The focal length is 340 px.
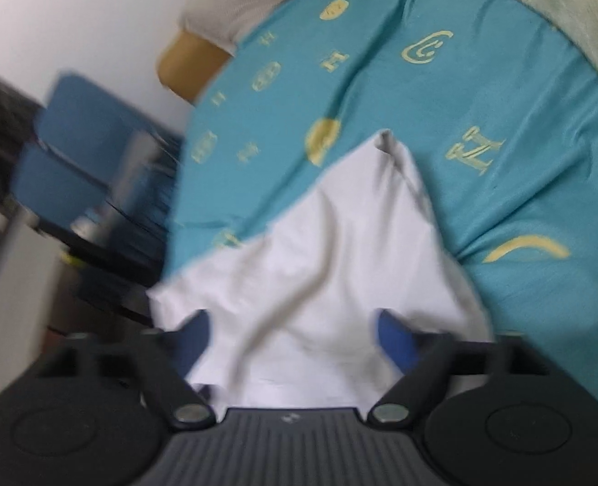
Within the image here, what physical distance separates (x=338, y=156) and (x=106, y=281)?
121.3 centimetres

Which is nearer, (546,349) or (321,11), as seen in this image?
(546,349)

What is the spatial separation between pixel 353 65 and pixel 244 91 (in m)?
0.336

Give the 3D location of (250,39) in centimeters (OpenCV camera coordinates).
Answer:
(-12.9, -54.6, 78.8)

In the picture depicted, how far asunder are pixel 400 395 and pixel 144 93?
1.398 m

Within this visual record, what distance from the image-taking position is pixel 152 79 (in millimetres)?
1109

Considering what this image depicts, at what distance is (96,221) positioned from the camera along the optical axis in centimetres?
126.0

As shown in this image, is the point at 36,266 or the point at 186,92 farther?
the point at 186,92

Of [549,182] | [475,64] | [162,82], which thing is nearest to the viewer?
[549,182]

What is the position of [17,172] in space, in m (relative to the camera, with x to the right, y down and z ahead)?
(-1.327, -0.326, 1.166)

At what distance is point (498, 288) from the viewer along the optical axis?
18.2 centimetres

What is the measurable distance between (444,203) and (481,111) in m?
0.099

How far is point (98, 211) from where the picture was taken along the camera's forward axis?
133.4 cm

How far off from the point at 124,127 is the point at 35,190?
0.586m

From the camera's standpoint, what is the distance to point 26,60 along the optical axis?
88.3cm

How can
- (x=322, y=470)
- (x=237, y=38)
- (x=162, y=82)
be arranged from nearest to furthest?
1. (x=322, y=470)
2. (x=237, y=38)
3. (x=162, y=82)

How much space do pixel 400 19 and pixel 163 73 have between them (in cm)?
90.1

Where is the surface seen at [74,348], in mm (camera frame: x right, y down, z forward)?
(-61, 29, 75)

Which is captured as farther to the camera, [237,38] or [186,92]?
[186,92]

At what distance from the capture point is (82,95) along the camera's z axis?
1.057 meters

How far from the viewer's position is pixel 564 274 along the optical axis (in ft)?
0.504

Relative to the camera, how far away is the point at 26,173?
3.871 feet

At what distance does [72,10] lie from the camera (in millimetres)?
806
